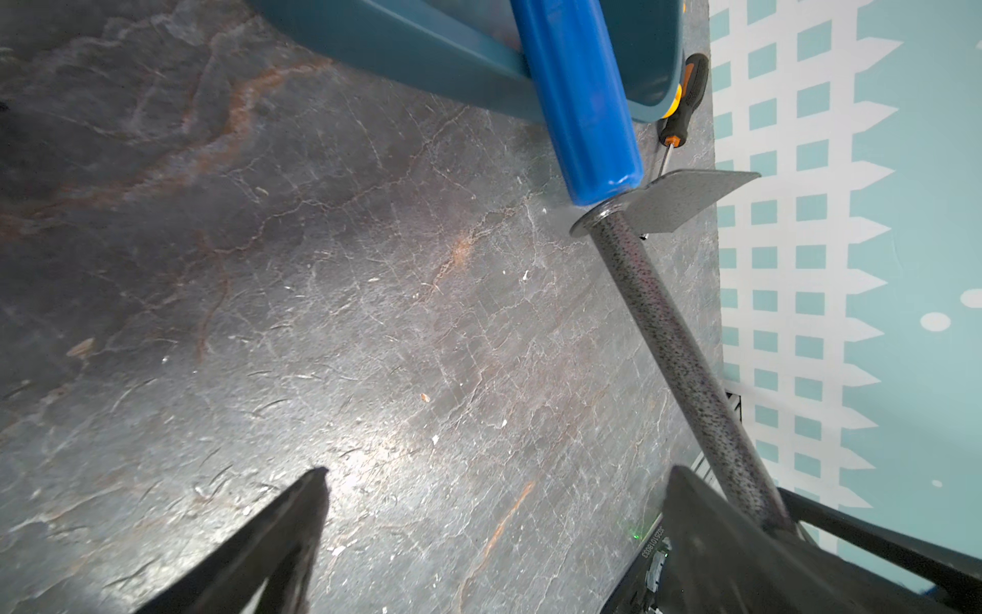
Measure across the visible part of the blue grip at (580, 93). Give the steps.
Actual size ~ 2.7 cm
Edges: (541, 105), (621, 81)
Size in the image = sqrt((621 - 541)**2 + (105 - 81)**2) = 84 px
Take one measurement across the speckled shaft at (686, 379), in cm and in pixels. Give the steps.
Actual size ~ 2.1 cm
Edges: (670, 388), (709, 367)
Size in the image = sqrt((709 - 670)**2 + (388 - 367)**2) = 44 px
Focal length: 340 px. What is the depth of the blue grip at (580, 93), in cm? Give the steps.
Depth = focal length * actual size / size in the image = 340 * 2.7 / 84 = 10.9 cm
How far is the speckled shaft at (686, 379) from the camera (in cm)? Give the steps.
Depth = focal length * actual size / size in the image = 340 * 2.1 / 44 = 16.2 cm
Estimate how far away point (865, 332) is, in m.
0.437
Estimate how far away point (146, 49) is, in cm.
11.7
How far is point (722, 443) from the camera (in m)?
0.169
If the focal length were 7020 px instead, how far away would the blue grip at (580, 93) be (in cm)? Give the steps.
Depth = focal length * actual size / size in the image = 7020 * 2.7 / 84 = 225.6 cm
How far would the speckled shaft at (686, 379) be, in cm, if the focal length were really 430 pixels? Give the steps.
Depth = focal length * actual size / size in the image = 430 * 2.1 / 44 = 20.5 cm
